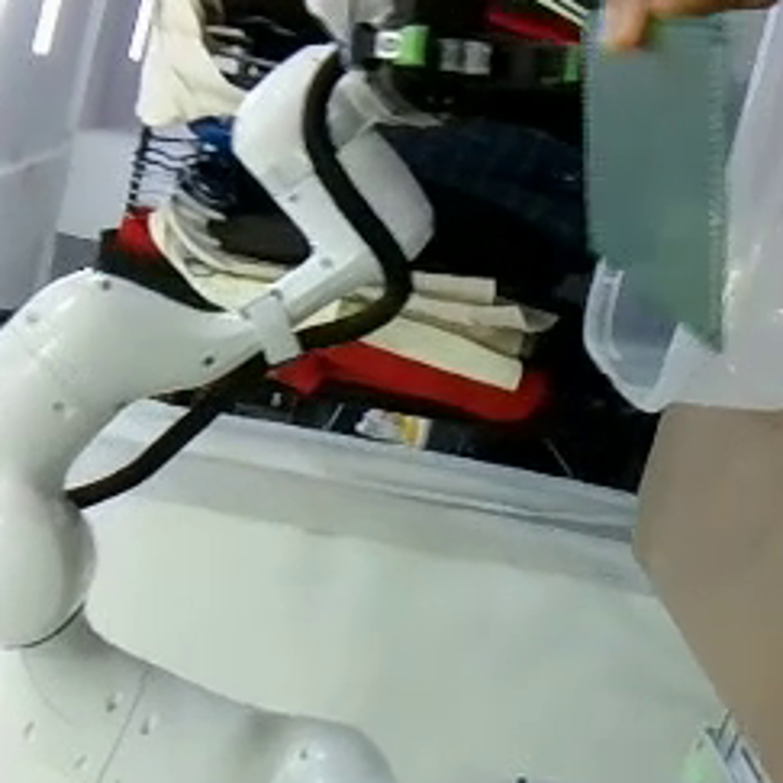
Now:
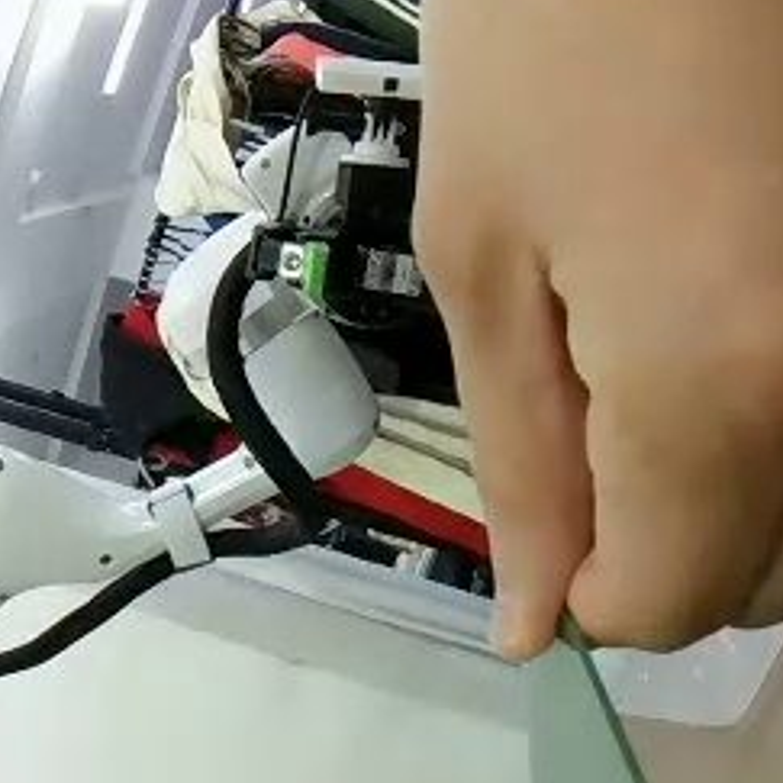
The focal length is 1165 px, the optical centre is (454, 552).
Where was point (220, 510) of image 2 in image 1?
[307, 307]
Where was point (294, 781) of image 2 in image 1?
[333, 647]
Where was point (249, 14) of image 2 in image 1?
out of view
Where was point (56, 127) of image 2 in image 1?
out of view
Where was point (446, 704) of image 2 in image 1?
[468, 554]
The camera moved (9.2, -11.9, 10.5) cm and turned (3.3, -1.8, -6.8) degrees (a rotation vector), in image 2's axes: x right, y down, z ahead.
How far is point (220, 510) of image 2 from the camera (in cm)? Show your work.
Match in image 1: (307, 307)
Lens distortion: small
Without the rotation = (307, 307) rotated by (-3.3, 1.8, 6.8) degrees = (371, 364)
Parallax in x = 371 - 220 = 151 px
Pixels from centre = 371 - 454 = -83 px
Depth = (focal length * move right - pixels from centre * move ahead) / parallax = (1165 * 9.2 - (-83) * 10.5) / 151 = (10718 - (-871.5)) / 151 = 11589.5 / 151 = 76.8 cm
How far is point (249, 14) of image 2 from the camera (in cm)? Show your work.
Match in image 1: out of view, so can't triangulate
Depth by eye ≈ 171.6 cm
